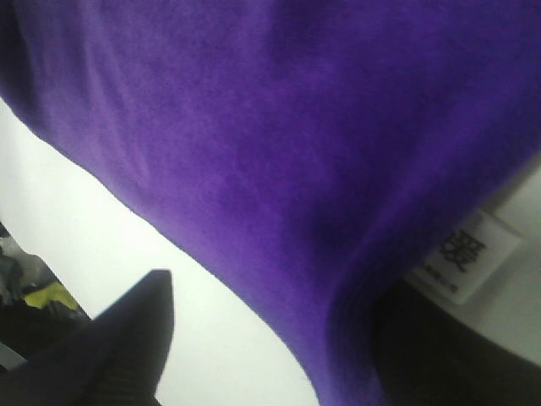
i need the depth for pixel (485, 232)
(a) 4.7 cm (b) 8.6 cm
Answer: b
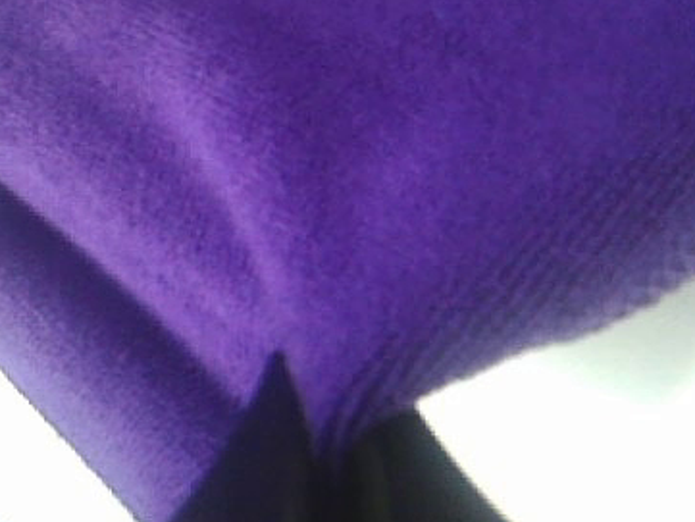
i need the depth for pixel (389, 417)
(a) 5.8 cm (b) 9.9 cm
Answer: b
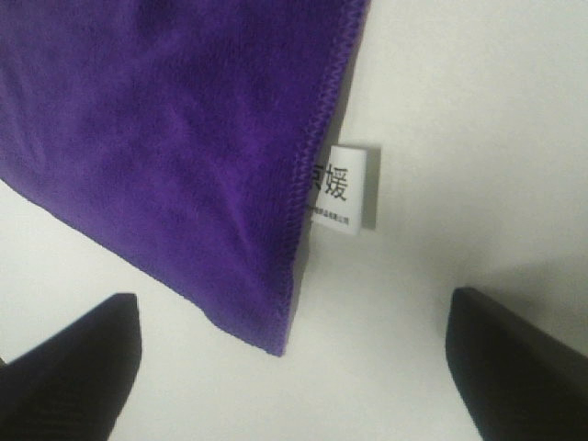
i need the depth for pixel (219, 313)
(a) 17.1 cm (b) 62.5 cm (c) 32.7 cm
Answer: a
